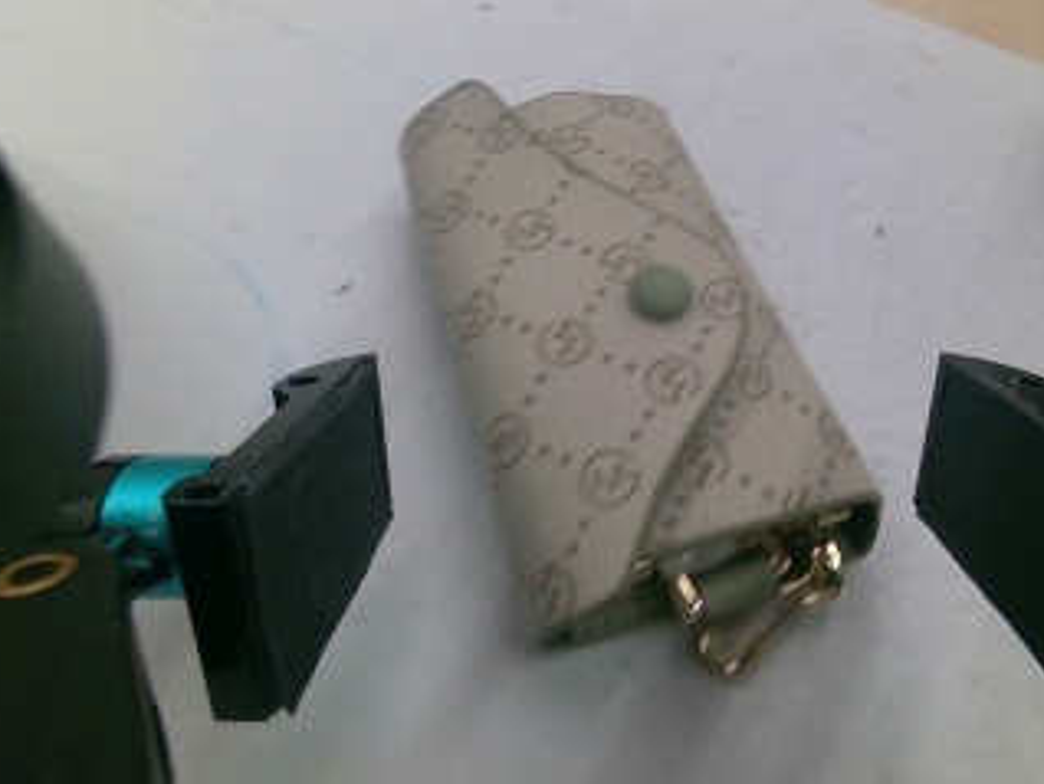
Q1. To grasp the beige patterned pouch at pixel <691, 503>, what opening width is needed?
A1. ~5.6 centimetres

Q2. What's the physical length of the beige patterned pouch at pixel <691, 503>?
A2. ~11.5 centimetres

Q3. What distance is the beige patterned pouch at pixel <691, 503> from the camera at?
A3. ~10.3 centimetres

